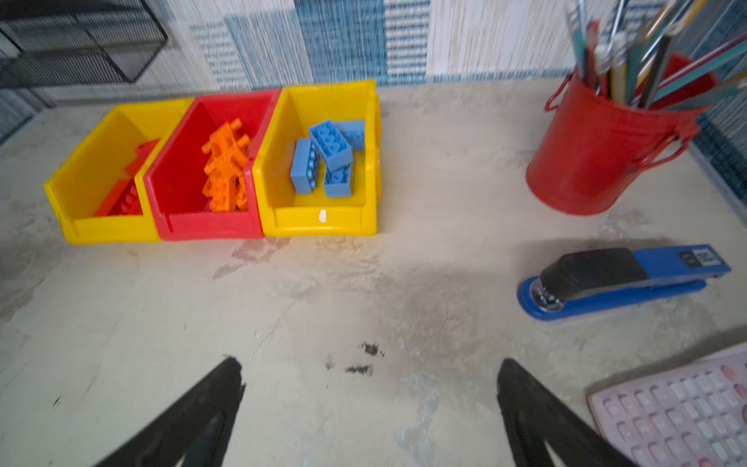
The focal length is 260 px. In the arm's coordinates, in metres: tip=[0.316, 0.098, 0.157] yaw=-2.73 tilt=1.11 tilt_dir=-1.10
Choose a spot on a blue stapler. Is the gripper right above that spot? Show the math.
Blue stapler: at (618, 279)
Where the gripper would land: (388, 412)
Offset right in the image ≈ 0.171 m
Offset up in the image ≈ 0.067 m
Image right, in the arm's axes = (cos(yaw), sin(yaw)) = (cos(-2.73), sin(-2.73)) = (-0.916, -0.400)
Image up, in the arm's axes = (-sin(yaw), cos(yaw)) = (0.400, -0.916)
Move = offset right × image right + offset up × image up = 0.171 × (-0.916, -0.400) + 0.067 × (0.400, -0.916) = (-0.130, -0.130) m
New position = tip + move = (0.316, 0.098) + (-0.130, -0.130) = (0.186, -0.032) m
Distance to move = √((-0.130)² + (-0.130)²) = 0.184 m
Lined up (within 0.02 m)? 0.184 ≥ 0.02, so no
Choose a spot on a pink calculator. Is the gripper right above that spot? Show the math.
Pink calculator: at (679, 408)
Where the gripper would land: (388, 412)
Offset right in the image ≈ 0.201 m
Offset up in the image ≈ -0.003 m
Image right, in the arm's axes = (cos(yaw), sin(yaw)) = (cos(-2.73), sin(-2.73)) = (-0.916, -0.400)
Image up, in the arm's axes = (-sin(yaw), cos(yaw)) = (0.400, -0.916)
Move = offset right × image right + offset up × image up = 0.201 × (-0.916, -0.400) + (-0.003) × (0.400, -0.916) = (-0.185, -0.078) m
New position = tip + move = (0.316, 0.098) + (-0.185, -0.078) = (0.131, 0.020) m
Distance to move = √((-0.185)² + (-0.078)²) = 0.201 m
Lined up (within 0.02 m)? 0.201 ≥ 0.02, so no
